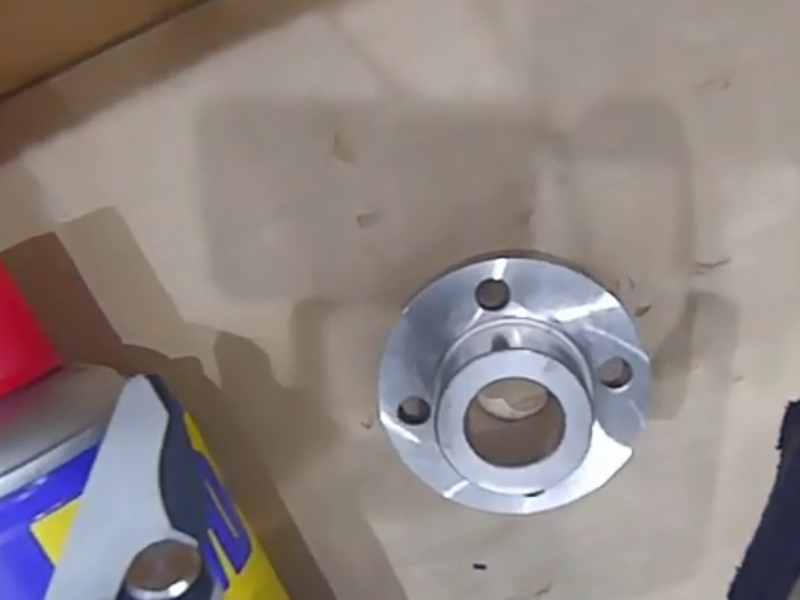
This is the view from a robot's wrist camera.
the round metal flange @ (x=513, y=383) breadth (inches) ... 2
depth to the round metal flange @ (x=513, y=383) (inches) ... 6
